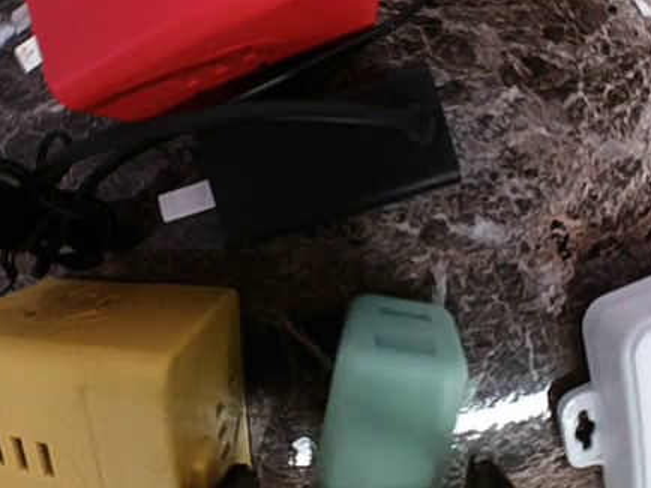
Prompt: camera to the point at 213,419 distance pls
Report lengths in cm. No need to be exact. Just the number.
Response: 11

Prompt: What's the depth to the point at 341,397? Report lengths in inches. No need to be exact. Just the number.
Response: 4

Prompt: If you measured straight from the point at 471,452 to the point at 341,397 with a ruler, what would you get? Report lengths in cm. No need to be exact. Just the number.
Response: 7

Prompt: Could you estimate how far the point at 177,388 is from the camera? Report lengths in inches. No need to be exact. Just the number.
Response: 3

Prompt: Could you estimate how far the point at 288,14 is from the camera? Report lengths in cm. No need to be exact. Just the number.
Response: 8

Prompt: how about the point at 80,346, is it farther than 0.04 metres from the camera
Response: Yes

